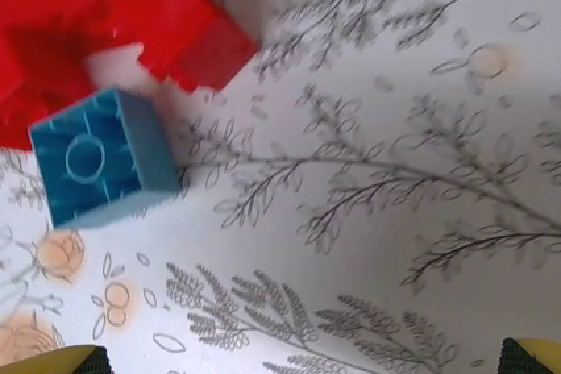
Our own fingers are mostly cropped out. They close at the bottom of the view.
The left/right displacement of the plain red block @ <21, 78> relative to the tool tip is 0.078 m to the left.
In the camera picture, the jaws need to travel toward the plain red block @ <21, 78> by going up.
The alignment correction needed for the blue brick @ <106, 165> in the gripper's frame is 0.054 m to the left and 0.013 m up.
